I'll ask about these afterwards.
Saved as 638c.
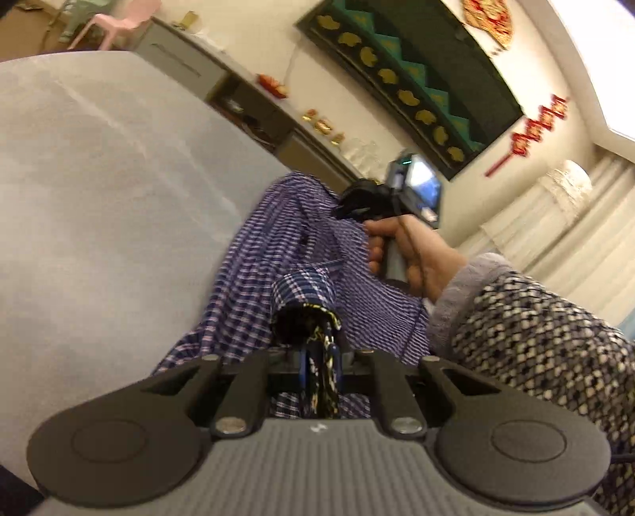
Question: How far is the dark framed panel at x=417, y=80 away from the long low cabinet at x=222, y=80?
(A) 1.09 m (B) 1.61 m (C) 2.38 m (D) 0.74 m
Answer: A

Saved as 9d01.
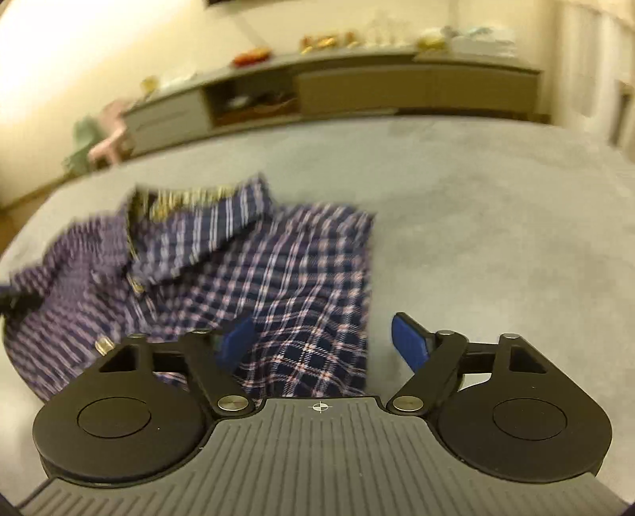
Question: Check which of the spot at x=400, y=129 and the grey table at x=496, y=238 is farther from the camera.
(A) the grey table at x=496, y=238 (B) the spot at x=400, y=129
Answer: B

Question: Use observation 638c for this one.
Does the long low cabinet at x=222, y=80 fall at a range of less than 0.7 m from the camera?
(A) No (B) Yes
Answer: A

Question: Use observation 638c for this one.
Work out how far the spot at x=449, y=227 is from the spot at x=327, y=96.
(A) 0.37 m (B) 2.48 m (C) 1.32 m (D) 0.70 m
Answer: C

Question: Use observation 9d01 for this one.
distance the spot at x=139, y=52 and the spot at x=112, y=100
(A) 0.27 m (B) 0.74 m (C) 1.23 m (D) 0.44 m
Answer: D

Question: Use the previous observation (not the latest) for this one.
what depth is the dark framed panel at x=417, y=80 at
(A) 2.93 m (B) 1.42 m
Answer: B

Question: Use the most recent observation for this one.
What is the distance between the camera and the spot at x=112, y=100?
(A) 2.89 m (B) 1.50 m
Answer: B

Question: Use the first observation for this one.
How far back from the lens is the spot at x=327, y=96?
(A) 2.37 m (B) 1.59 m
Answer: B

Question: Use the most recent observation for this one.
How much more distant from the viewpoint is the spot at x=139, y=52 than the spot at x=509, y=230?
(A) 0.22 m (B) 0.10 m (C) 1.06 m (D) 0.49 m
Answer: C

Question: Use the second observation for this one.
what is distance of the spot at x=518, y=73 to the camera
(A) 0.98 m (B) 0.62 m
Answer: A

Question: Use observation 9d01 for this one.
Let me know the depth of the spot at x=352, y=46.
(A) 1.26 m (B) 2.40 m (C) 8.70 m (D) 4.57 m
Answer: A

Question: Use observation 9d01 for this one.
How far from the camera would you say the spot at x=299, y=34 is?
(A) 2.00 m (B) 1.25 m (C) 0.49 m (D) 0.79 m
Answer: B

